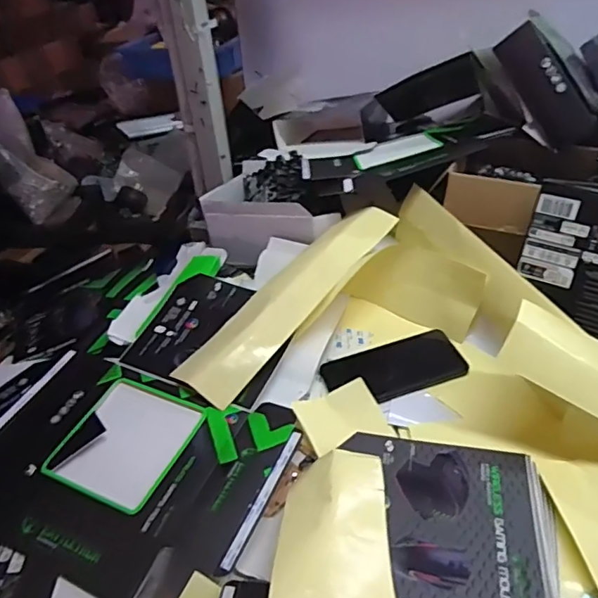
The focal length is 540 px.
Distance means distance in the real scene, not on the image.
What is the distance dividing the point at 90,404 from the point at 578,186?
581 millimetres

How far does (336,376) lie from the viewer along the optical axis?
2.067 ft

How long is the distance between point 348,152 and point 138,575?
0.680 metres

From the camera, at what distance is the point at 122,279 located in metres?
0.827

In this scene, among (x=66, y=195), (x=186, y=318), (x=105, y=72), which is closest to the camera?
(x=186, y=318)

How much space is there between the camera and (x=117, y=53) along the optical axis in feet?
4.306

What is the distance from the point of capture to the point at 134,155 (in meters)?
1.030

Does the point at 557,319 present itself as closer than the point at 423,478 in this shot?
No

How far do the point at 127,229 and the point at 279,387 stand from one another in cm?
53.0

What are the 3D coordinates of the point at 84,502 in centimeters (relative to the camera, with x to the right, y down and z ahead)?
(-20.2, 19.2, 51.0)

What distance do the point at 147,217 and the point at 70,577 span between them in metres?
0.666

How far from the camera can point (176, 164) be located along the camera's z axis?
1.007m

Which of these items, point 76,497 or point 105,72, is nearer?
point 76,497

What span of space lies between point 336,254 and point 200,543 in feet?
1.231

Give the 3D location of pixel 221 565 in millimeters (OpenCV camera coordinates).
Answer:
(-65, 224, 451)

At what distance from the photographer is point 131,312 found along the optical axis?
2.347 ft

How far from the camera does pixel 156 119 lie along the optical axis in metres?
1.183

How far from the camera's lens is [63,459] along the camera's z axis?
547 mm

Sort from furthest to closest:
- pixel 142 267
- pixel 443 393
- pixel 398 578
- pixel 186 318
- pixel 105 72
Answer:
pixel 105 72, pixel 142 267, pixel 186 318, pixel 443 393, pixel 398 578

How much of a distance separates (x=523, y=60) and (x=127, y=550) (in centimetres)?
70.0

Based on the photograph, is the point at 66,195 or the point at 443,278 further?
the point at 66,195

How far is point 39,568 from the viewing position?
477mm

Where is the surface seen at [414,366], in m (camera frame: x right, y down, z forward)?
(0.138, 0.080, 0.638)
